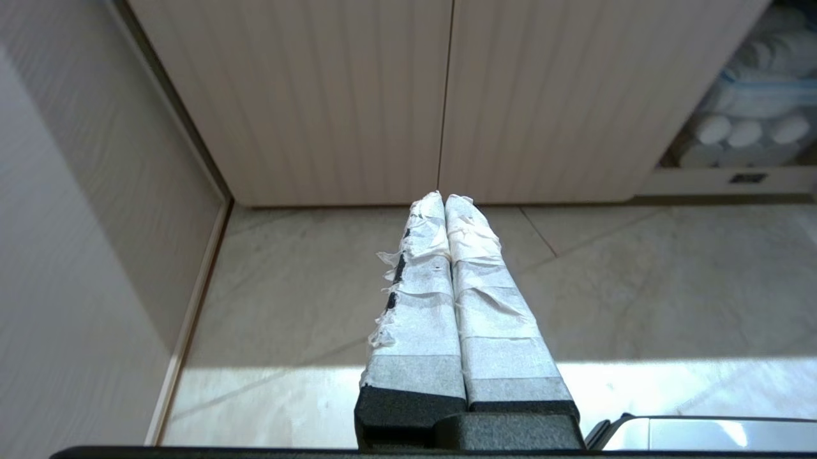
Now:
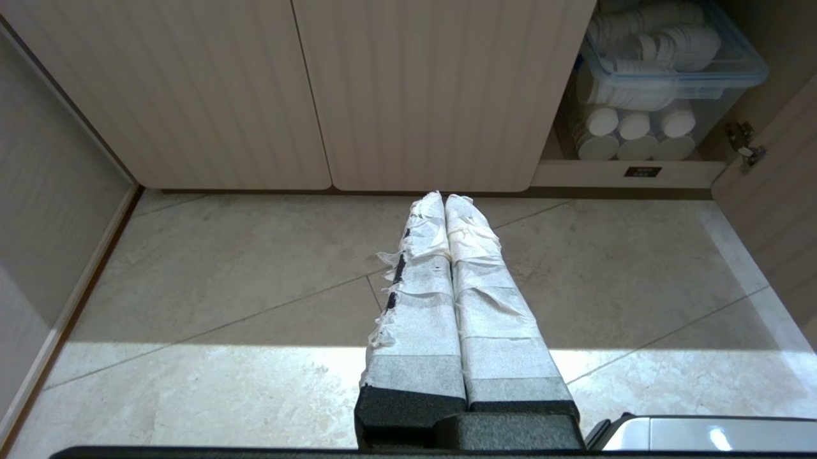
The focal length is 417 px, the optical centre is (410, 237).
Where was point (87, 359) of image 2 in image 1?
[208, 387]
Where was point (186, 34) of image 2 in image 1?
[332, 50]
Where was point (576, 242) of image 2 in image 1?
[681, 250]
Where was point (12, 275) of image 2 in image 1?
[143, 303]
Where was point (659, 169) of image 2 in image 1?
[764, 175]
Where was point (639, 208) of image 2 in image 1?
[736, 214]
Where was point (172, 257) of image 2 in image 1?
[275, 277]
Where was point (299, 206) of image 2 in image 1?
[396, 221]
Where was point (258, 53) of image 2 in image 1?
[402, 68]
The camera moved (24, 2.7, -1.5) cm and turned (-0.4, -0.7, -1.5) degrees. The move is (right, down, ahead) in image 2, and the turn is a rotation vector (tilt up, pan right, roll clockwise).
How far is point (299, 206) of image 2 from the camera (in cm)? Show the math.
In image 1: (396, 221)
Lens distortion: small
Corrected for the turn = (396, 221) rotated by (0.4, 0.7, 1.5) degrees = (402, 218)
Disparity in x = 402 − 299 = 103 px
Pixels from centre = 402 − 410 = -8 px
Depth = (focal length × move right − pixels from centre × move ahead) / disparity = (417 × 24 − (-8) × (-1.5)) / 103 = (10008 − 12) / 103 = 9996 / 103 = 97.0 cm
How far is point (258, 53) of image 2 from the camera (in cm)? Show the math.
In image 1: (402, 68)
Lens distortion: small
Corrected for the turn = (402, 68) rotated by (0.4, 0.7, 1.5) degrees = (412, 65)
Disparity in x = 412 − 258 = 154 px
Pixels from centre = 412 − 410 = 2 px
Depth = (focal length × move right − pixels from centre × move ahead) / disparity = (417 × 24 − 2 × (-1.5)) / 154 = (10008 − (-3)) / 154 = 10011 / 154 = 65.0 cm
